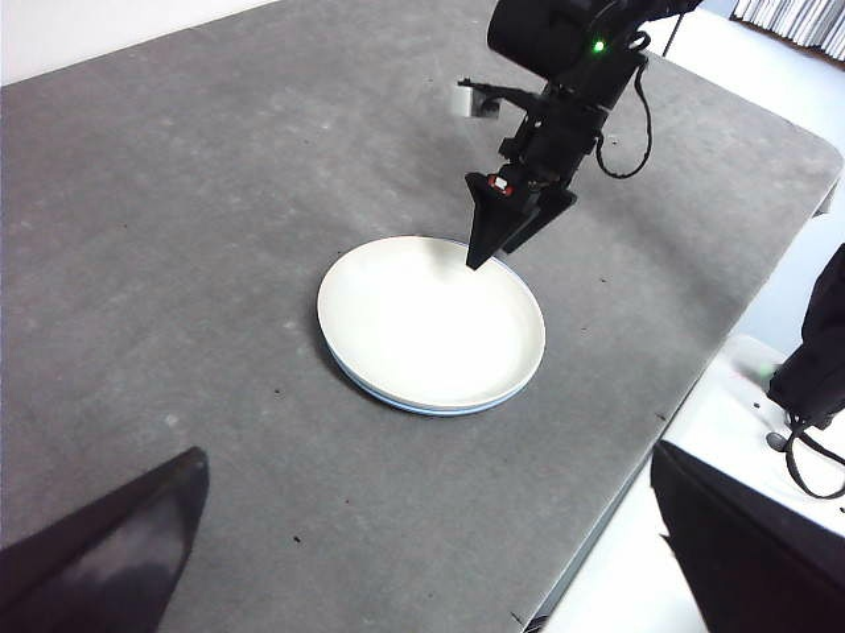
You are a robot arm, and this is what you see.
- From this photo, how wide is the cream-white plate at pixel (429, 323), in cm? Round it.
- 20 cm.
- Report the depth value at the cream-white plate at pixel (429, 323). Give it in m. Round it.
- 0.54 m.
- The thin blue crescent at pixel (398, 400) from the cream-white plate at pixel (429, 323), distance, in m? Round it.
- 0.09 m.
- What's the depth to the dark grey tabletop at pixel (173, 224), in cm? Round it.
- 59 cm.
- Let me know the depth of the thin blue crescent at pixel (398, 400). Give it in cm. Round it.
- 49 cm.
